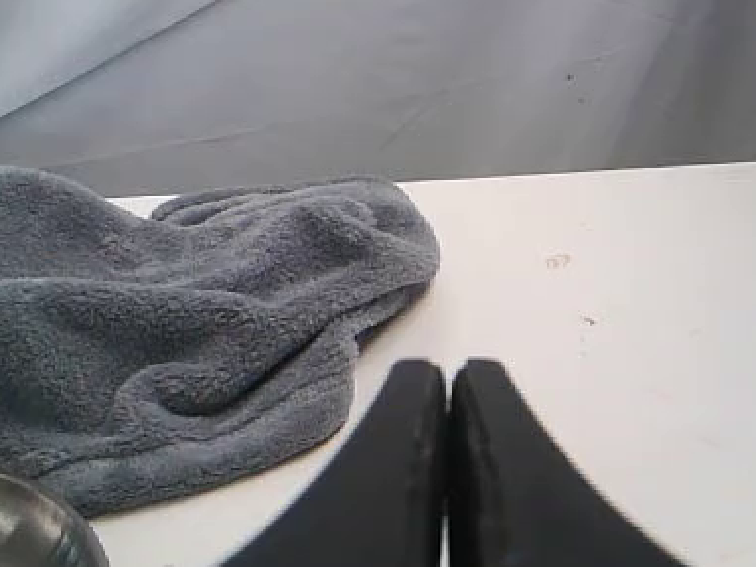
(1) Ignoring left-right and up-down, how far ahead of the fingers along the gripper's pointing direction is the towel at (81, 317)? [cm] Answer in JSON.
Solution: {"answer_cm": 31.6}
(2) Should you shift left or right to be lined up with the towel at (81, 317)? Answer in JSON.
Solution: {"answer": "left"}
